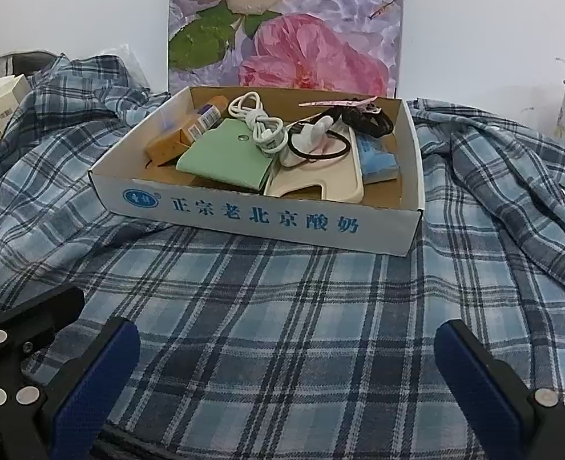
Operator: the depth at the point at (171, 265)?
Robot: 22.1cm
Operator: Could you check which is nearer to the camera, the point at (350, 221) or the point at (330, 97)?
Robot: The point at (350, 221)
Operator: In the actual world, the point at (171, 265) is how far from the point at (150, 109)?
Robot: 24.1cm
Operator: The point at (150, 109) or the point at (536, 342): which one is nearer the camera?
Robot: The point at (536, 342)
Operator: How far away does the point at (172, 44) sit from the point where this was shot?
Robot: 40.2cm
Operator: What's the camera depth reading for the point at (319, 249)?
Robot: 22.8cm
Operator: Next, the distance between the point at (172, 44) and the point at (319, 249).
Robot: 35.4cm
